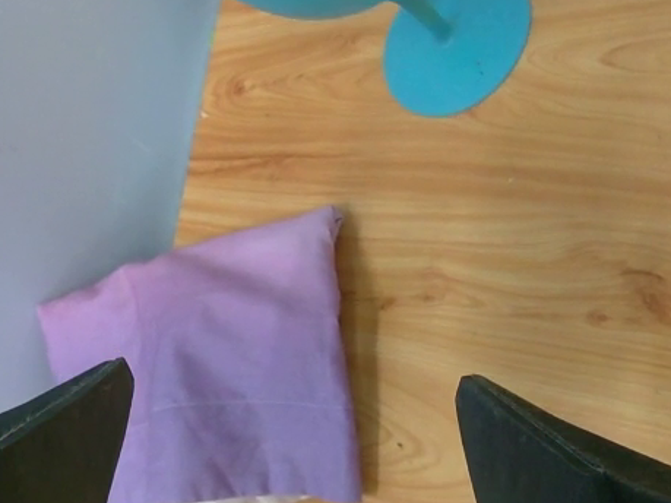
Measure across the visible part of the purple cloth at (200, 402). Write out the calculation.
True span ≈ 14.3 cm
Endpoints: (188, 248), (208, 500)
Span in pixels = √((208 - 188)² + (500 - 248)²) = 253 px
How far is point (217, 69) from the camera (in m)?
0.384
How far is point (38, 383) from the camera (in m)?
0.410
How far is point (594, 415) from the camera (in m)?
0.223
